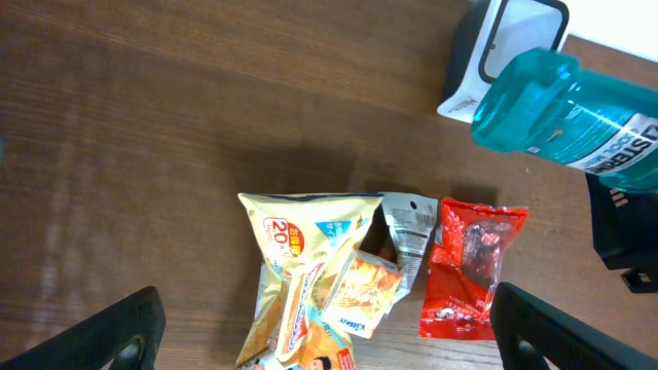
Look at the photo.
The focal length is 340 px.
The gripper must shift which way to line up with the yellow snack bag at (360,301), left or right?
That's right.
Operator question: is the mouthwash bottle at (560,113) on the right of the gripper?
yes
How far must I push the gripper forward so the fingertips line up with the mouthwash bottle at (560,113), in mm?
About 137 millimeters, forward only.
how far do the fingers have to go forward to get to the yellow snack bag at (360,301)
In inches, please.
Close to 6.4 inches.
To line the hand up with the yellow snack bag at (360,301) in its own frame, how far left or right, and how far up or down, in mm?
The gripper should go 29 millimeters to the right and 163 millimeters down.
